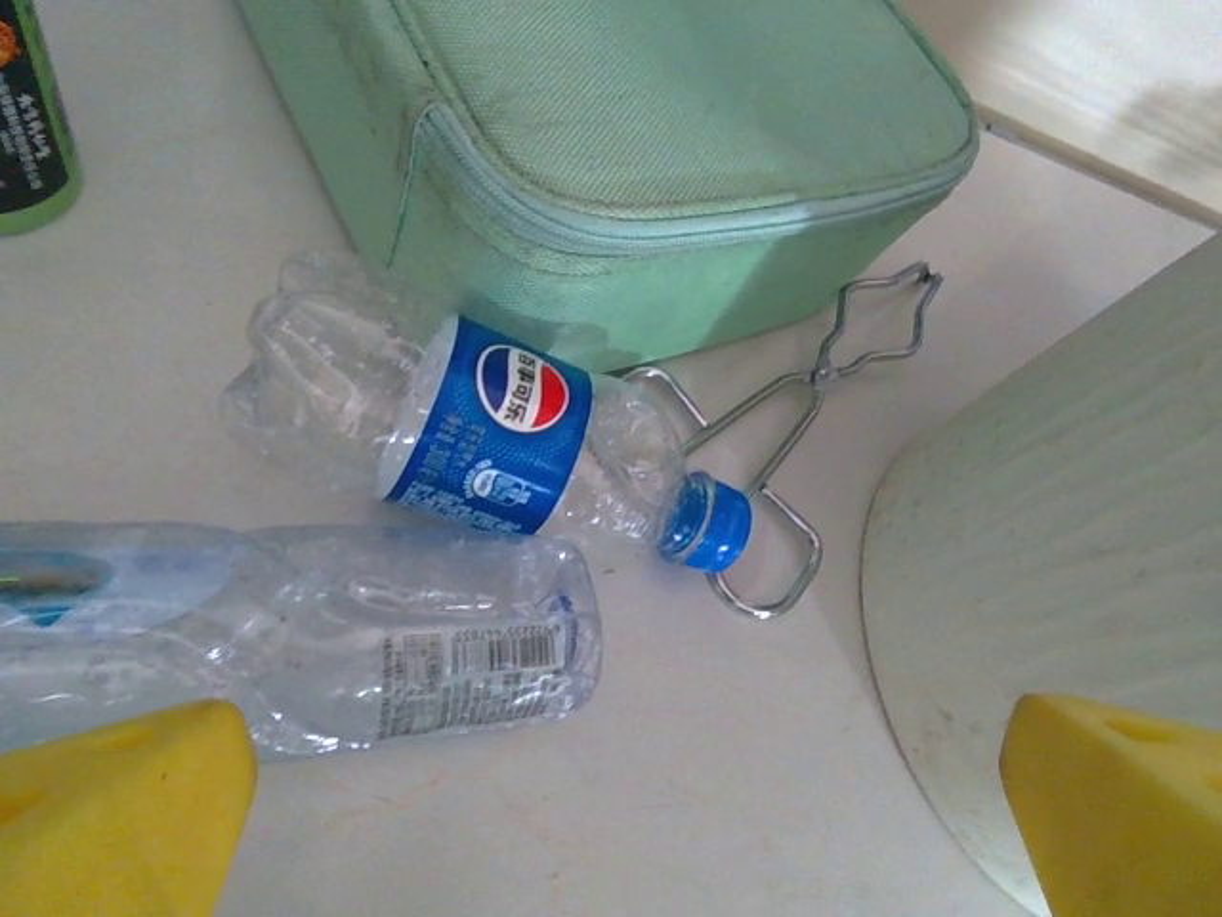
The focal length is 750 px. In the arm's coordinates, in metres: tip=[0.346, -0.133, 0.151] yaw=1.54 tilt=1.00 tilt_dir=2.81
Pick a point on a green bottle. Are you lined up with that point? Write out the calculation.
Green bottle: pixel (41, 172)
Spot straight below the gripper: (413, 799)
Offset right in the picture ≈ -0.127 m
Offset up in the picture ≈ 0.155 m
Picture right, in the arm's axes = (cos(yaw), sin(yaw)) = (cos(1.54), sin(1.54)) = (0.031, 1.000)
Picture up, in the arm's axes = (-sin(yaw), cos(yaw)) = (-1.000, 0.031)
Move = offset right · picture right + offset up · picture up = -0.127 · (0.031, 1.000) + 0.155 · (-1.000, 0.031) = (-0.159, -0.122) m
New position = tip + move = (0.346, -0.133) + (-0.159, -0.122) = (0.187, -0.255) m
Length of the move = √((-0.159)² + (-0.122)²) = 0.200 m
Lined up (within 0.02 m)? 0.200 ≥ 0.02, so no
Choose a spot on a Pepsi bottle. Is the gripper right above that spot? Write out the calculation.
Pepsi bottle: pixel (426, 411)
Spot straight below the gripper: (413, 799)
Offset right in the picture ≈ -0.018 m
Offset up in the picture ≈ 0.085 m
Picture right, in the arm's axes = (cos(yaw), sin(yaw)) = (cos(1.54), sin(1.54)) = (0.031, 1.000)
Picture up, in the arm's axes = (-sin(yaw), cos(yaw)) = (-1.000, 0.031)
Move = offset right · picture right + offset up · picture up = -0.018 · (0.031, 1.000) + 0.085 · (-1.000, 0.031) = (-0.086, -0.015) m
New position = tip + move = (0.346, -0.133) + (-0.086, -0.015) = (0.260, -0.148) m
Length of the move = √((-0.086)² + (-0.015)²) = 0.087 m
Lined up (within 0.02 m)? 0.087 ≥ 0.02, so no
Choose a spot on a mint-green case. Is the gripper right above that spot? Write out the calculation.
Mint-green case: pixel (617, 180)
Spot straight below the gripper: (413, 799)
Offset right in the picture ≈ 0.018 m
Offset up in the picture ≈ 0.145 m
Picture right, in the arm's axes = (cos(yaw), sin(yaw)) = (cos(1.54), sin(1.54)) = (0.031, 1.000)
Picture up, in the arm's axes = (-sin(yaw), cos(yaw)) = (-1.000, 0.031)
Move = offset right · picture right + offset up · picture up = 0.018 · (0.031, 1.000) + 0.145 · (-1.000, 0.031) = (-0.144, 0.022) m
New position = tip + move = (0.346, -0.133) + (-0.144, 0.022) = (0.202, -0.111) m
Length of the move = √((-0.144)² + 0.022²) = 0.146 m
Lined up (within 0.02 m)? 0.146 ≥ 0.02, so no
